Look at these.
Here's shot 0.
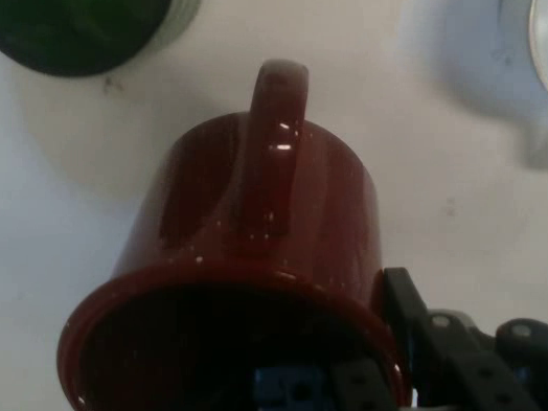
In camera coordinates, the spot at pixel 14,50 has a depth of 26.4 centimeters.
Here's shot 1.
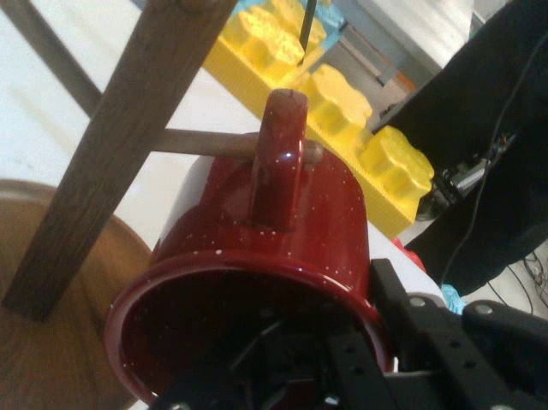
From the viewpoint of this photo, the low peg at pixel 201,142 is 17.8 centimeters away.
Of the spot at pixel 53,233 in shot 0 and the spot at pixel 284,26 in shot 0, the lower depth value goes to the spot at pixel 284,26 in shot 0.
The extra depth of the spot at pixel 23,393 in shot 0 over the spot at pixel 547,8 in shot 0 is 10.8 centimeters.
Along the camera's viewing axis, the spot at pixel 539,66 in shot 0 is 22.7 centimeters out.
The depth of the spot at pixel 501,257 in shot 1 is 95.2 centimeters.
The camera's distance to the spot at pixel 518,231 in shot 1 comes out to 91.3 centimeters.
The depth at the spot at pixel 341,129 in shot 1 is 82.7 centimeters.
